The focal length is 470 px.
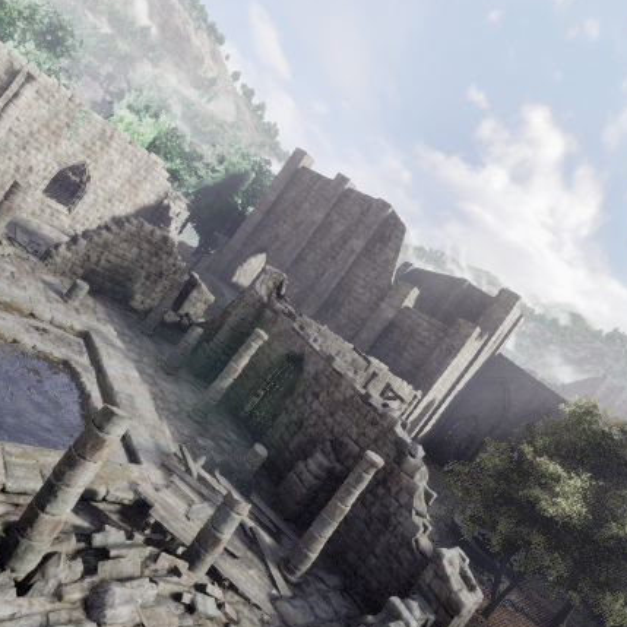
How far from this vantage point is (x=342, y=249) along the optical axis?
34.2 m

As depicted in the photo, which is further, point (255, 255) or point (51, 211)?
point (255, 255)

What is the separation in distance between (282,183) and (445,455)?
2535 centimetres

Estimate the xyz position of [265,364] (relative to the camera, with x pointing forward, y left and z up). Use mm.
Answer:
(20234, 1943, -2195)

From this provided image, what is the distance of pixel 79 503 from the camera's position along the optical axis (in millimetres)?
10644

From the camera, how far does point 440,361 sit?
28.2 meters

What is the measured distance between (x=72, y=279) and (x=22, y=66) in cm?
1247

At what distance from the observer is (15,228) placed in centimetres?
2422

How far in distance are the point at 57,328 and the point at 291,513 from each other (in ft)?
34.1

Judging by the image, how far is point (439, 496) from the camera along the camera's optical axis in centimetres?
2862

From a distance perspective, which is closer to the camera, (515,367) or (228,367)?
(228,367)

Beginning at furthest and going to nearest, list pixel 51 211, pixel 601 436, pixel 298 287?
1. pixel 298 287
2. pixel 51 211
3. pixel 601 436

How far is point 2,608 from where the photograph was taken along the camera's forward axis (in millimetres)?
5116

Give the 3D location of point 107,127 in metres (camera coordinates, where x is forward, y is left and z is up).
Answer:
(29.61, 12.05, 11.02)

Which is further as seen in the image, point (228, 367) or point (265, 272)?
point (265, 272)

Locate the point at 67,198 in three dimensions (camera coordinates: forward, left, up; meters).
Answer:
(39.84, 19.22, 9.14)

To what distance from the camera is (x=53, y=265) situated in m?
22.3

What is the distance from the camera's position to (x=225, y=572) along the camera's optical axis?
36.2 feet

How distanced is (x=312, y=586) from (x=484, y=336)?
22.9 meters

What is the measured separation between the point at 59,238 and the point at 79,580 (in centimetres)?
2366

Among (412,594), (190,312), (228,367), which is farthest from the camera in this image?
(190,312)

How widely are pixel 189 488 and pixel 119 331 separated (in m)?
10.4

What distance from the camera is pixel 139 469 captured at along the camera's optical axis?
12341 mm
